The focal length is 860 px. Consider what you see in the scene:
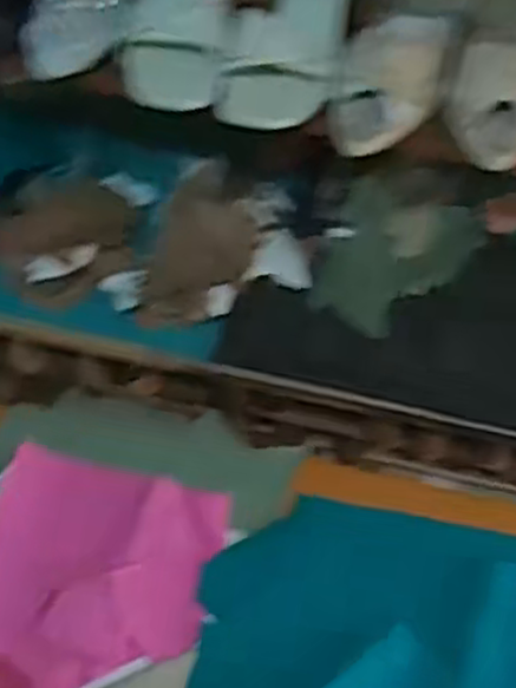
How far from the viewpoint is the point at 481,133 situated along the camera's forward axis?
0.784 m

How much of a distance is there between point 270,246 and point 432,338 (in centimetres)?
44.9

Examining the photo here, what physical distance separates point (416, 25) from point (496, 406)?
2.204 ft

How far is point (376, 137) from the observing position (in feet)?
2.580

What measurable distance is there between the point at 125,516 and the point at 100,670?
0.453 feet

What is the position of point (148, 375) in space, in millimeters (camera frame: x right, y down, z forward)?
(-150, 49, 1203)

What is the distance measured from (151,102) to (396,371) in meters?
0.721

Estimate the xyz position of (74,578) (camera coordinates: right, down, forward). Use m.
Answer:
(-0.160, 0.205, 0.728)

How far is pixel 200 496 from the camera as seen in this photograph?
77.5 cm

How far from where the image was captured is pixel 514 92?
2.532 feet

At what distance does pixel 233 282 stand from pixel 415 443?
13.36 inches

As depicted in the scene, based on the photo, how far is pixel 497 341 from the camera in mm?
1308

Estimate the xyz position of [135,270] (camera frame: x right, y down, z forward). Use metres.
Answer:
(-0.144, -0.079, 1.057)

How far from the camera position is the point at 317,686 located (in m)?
0.659

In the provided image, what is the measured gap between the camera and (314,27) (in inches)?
32.57

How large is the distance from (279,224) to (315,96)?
0.245 meters

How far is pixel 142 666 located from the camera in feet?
2.236

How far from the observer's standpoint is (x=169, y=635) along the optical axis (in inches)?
28.01
